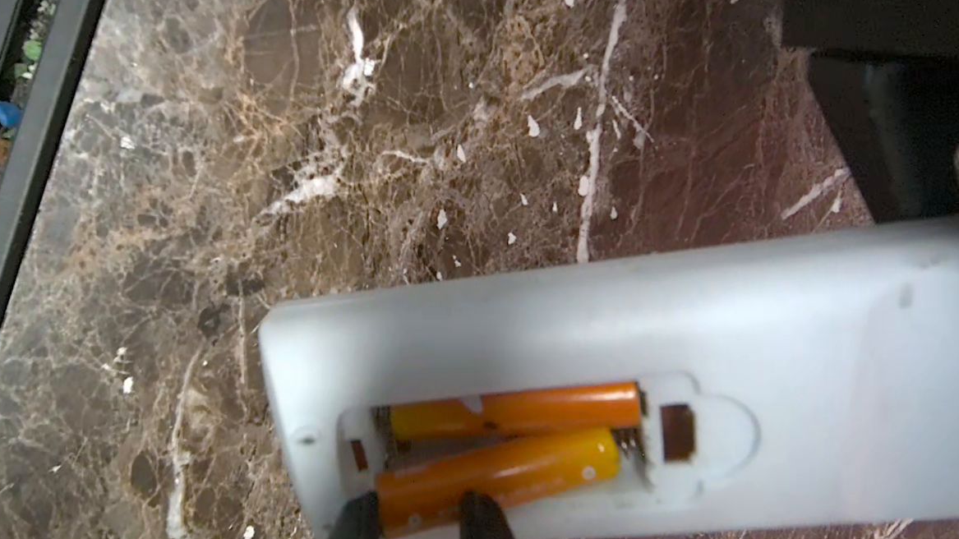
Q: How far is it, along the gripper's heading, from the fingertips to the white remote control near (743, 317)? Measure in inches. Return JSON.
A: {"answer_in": 0.3}
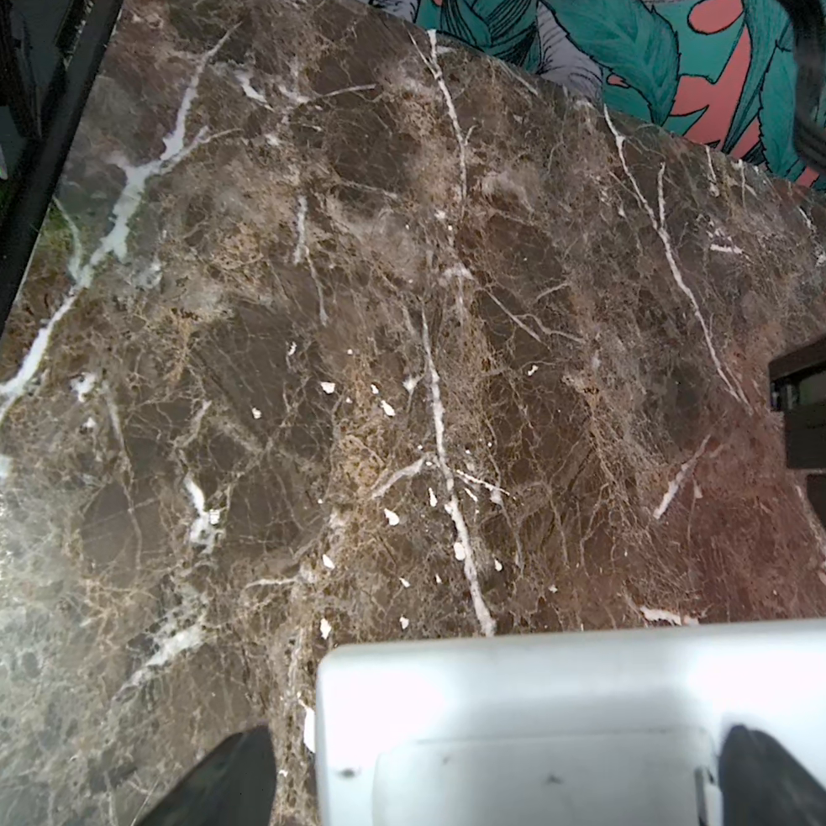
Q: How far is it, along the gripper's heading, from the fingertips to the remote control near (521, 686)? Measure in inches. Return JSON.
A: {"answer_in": 0.5}
